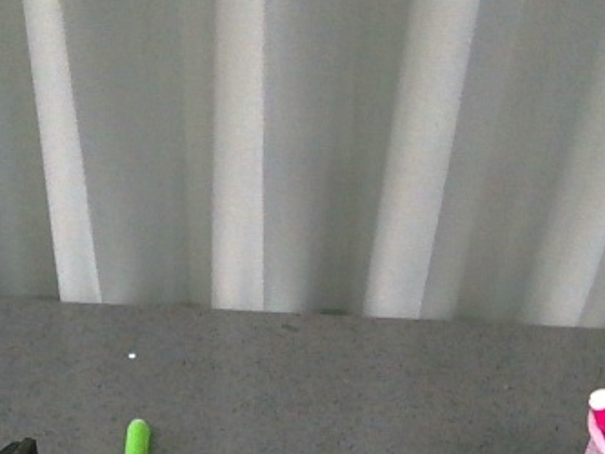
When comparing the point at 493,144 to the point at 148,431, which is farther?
the point at 493,144

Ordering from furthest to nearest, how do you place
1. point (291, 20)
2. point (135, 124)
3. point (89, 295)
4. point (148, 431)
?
point (89, 295) > point (135, 124) > point (291, 20) > point (148, 431)

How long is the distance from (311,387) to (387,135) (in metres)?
0.221

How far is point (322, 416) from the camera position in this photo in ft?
1.757

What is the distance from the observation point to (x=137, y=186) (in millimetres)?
636

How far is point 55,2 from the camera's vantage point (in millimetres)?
532

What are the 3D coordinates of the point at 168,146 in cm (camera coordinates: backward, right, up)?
(-64.4, -11.8, 7.0)

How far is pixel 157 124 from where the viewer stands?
63.0 cm

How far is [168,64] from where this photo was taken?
24.09 inches

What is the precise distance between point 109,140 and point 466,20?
0.291 metres

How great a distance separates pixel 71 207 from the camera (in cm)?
61.6

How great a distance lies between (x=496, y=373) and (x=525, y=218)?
157 mm

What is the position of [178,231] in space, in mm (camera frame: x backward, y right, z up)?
(-689, -118, -5)

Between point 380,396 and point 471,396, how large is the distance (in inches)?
2.91

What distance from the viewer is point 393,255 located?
0.659 m

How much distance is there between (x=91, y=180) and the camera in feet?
1.972

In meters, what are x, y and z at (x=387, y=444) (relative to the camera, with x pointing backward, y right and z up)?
(-0.513, 0.062, -0.156)

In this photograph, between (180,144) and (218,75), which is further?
(180,144)

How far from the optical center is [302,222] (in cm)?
64.5

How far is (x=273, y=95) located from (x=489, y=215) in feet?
0.753

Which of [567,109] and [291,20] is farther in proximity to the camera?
[567,109]

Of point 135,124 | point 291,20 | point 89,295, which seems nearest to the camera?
point 291,20

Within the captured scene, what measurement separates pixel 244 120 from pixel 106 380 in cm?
23.5
